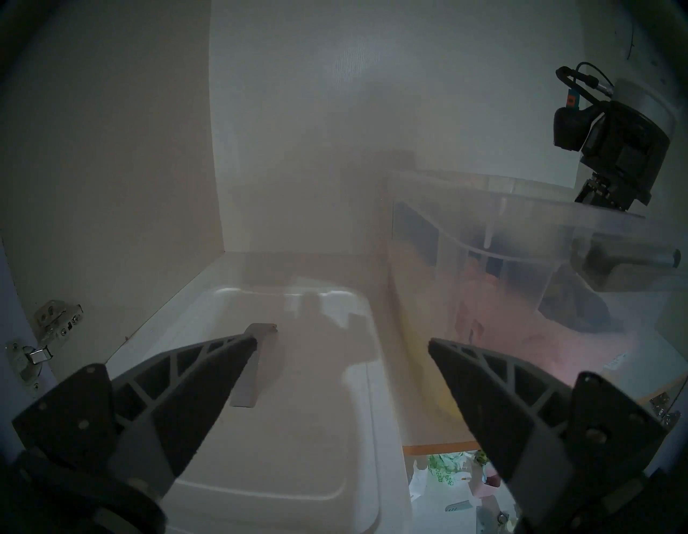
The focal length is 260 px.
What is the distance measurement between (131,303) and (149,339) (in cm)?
6.2

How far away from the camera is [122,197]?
0.318 meters

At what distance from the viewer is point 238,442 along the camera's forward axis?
214 mm

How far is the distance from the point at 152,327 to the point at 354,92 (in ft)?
1.984

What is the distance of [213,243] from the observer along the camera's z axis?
2.023 feet

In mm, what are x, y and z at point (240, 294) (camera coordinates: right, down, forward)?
(-187, 52, 471)

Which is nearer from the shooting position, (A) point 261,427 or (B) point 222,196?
(A) point 261,427

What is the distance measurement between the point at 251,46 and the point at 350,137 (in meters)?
0.301

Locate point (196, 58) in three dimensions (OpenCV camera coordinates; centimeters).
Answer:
(-30.0, -42.5, 45.3)

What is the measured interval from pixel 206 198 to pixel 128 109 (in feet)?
0.914

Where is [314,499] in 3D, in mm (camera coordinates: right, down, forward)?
(-21, 176, 172)

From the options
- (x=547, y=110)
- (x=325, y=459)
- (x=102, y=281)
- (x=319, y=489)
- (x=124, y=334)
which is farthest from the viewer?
(x=547, y=110)

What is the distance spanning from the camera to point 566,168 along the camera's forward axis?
62.3 cm

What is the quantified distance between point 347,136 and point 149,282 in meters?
0.500

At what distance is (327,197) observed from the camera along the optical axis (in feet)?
2.088

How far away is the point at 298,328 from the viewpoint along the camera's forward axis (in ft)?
1.242

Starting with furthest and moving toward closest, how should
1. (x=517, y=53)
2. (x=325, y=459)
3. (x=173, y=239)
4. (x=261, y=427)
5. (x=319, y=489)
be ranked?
(x=517, y=53)
(x=173, y=239)
(x=261, y=427)
(x=325, y=459)
(x=319, y=489)

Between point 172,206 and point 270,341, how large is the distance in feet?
1.032

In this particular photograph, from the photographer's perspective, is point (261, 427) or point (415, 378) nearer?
point (261, 427)

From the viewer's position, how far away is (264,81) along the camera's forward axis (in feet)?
1.744

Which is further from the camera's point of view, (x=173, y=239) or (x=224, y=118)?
(x=224, y=118)

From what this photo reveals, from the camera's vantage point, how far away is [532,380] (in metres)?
0.067

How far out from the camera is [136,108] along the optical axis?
1.039 feet
